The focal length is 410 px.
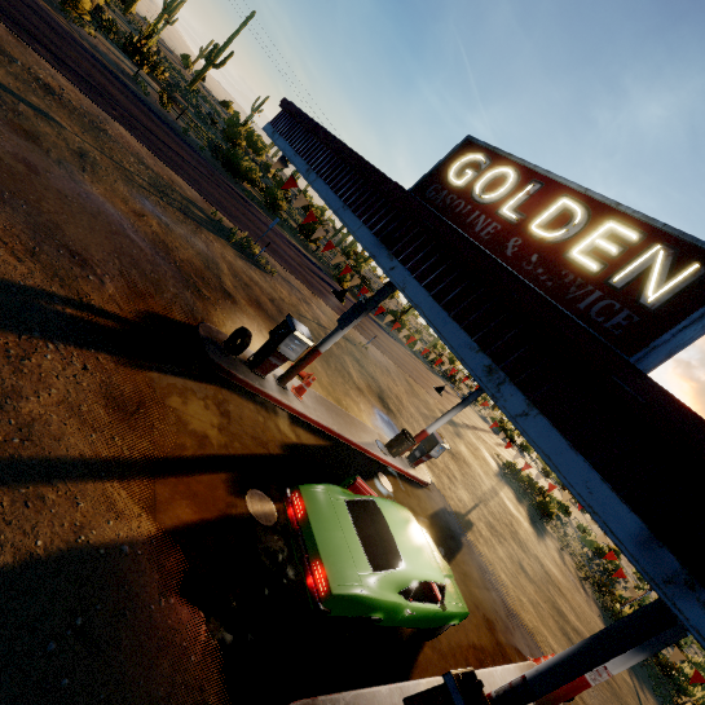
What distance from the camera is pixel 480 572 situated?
14.2 m

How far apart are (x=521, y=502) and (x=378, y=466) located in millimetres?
24696

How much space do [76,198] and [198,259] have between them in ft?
12.3

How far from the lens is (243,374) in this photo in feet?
30.2

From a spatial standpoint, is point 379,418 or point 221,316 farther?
point 379,418

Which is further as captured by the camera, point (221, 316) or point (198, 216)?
point (198, 216)

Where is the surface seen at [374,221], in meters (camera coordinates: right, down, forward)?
(0.26, -1.60, 5.07)

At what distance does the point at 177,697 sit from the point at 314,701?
1763mm

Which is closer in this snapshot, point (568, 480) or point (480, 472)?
point (568, 480)

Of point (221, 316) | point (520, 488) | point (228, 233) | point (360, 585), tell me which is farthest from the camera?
point (520, 488)

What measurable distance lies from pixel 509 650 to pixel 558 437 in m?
11.9

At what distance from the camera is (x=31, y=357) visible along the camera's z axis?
16.6ft

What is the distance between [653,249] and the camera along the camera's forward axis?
16.6ft

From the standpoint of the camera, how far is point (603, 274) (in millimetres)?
5303

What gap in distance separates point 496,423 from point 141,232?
14.1 metres

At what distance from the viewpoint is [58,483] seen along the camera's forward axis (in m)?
4.29

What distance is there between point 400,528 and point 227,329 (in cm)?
654

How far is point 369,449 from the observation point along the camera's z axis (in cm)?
1280

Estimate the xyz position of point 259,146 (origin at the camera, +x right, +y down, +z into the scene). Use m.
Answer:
(-12.15, -26.68, 53.25)

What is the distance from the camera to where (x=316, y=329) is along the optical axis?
17.7 m

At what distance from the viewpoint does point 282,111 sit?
346 inches

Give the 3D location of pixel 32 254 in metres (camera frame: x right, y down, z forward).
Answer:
(-5.16, -1.59, 6.47)

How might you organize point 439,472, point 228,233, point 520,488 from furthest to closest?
point 520,488, point 439,472, point 228,233
